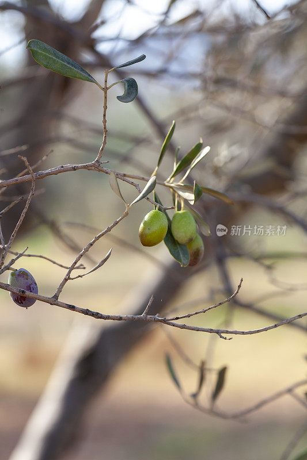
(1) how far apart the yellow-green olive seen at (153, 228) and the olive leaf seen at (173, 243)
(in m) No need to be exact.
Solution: 0.04
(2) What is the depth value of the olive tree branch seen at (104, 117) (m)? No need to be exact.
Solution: 0.37
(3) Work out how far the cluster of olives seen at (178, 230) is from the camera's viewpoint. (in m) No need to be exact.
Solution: 0.39
